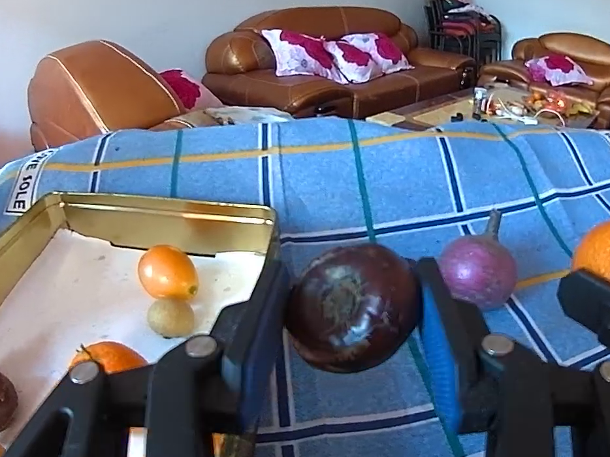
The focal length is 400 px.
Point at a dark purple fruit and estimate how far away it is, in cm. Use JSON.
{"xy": [352, 311], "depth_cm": 10.0}
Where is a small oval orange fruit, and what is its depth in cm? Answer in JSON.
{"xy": [166, 272], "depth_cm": 21.5}
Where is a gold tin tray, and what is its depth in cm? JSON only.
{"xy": [214, 219], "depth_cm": 26.1}
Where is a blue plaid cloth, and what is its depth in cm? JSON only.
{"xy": [355, 452], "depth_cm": 14.9}
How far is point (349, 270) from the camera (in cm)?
10.7
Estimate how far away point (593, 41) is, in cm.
310.2
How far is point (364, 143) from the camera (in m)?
0.342
